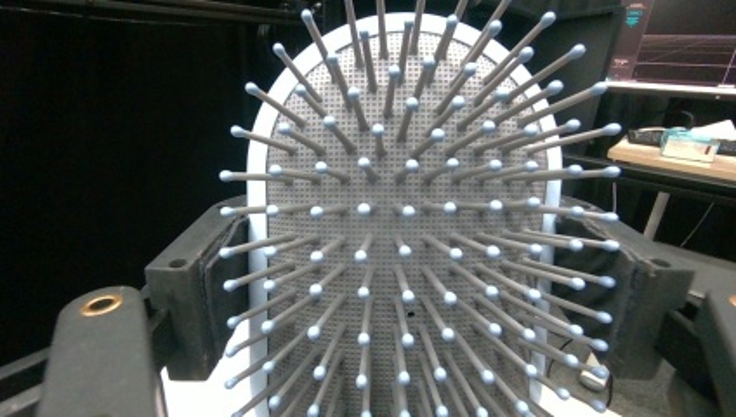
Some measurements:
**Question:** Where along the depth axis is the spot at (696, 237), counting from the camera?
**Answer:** about 131.9 cm

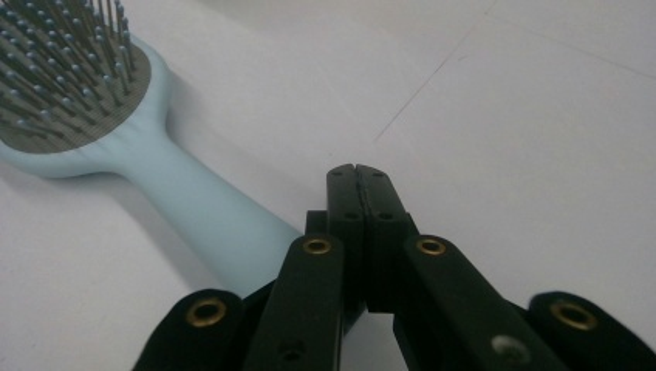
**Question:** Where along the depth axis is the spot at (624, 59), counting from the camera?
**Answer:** about 20.4 cm

